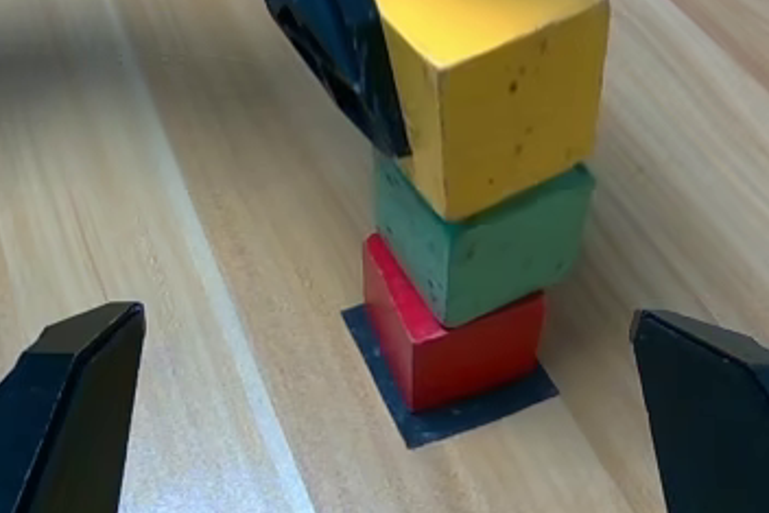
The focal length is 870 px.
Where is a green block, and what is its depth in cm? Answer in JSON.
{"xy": [486, 241], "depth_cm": 20.6}
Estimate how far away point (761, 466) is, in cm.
9.4
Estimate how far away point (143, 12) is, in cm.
38.3
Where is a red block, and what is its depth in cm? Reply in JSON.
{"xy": [453, 343], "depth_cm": 23.2}
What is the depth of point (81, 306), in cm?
28.5
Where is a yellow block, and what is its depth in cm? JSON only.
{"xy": [490, 73], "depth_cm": 16.9}
